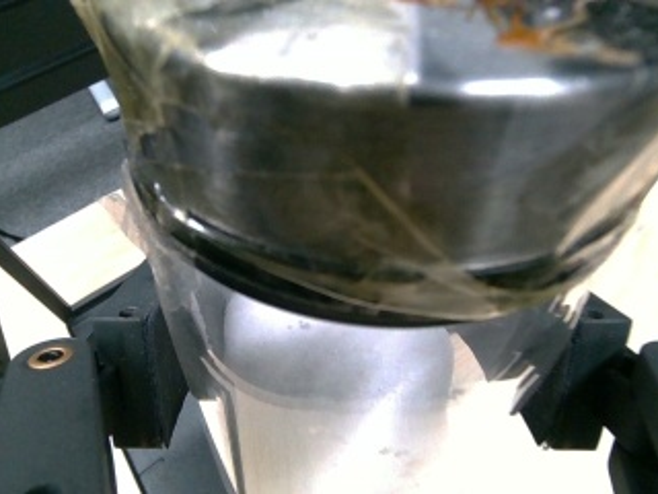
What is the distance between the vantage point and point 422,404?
6.8cm

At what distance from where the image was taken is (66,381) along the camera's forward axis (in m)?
0.06

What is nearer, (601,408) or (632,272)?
(601,408)

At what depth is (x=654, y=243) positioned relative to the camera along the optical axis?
1.239ft

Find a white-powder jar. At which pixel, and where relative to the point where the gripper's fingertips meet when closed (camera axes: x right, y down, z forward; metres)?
[348,402], offset (0.001, 0.015, -0.048)

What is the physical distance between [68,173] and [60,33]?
132.9 centimetres

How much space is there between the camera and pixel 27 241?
40.0cm

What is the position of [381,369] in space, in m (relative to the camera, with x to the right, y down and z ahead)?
(0.007, 0.017, 0.063)

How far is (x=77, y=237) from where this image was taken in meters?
0.40

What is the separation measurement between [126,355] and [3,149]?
1785 mm

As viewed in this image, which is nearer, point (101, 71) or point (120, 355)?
point (120, 355)

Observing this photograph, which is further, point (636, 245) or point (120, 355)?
point (636, 245)

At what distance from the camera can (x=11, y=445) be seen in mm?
51

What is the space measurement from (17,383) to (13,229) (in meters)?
1.44

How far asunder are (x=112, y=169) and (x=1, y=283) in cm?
107.0

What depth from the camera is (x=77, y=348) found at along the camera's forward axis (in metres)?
0.07

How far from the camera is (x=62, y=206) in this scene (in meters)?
1.26

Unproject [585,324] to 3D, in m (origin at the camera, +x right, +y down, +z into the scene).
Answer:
(0.041, 0.012, 0.075)
